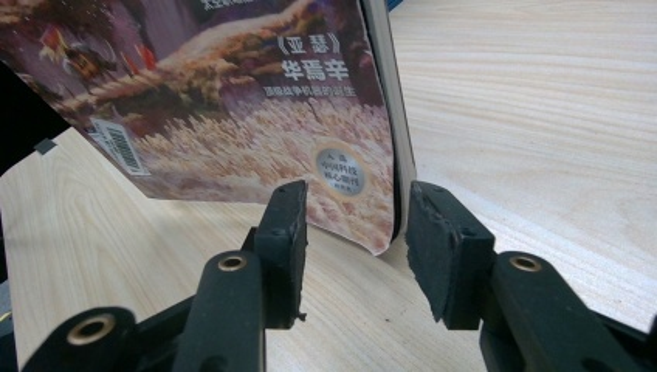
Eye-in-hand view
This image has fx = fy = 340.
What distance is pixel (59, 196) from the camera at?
33.2 centimeters
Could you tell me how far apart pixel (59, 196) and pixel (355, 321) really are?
33.6 centimeters
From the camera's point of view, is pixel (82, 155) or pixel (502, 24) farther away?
Pixel (82, 155)
